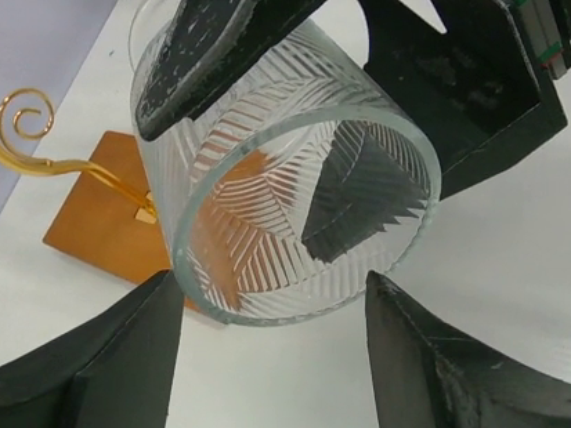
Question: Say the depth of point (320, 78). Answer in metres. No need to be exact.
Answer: around 0.12 metres

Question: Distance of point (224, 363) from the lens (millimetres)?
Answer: around 358 millimetres

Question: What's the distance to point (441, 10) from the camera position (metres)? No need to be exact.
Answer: around 0.17 metres

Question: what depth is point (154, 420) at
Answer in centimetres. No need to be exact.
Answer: around 12 centimetres

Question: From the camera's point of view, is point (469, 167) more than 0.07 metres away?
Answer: yes

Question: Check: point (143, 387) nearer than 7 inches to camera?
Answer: yes

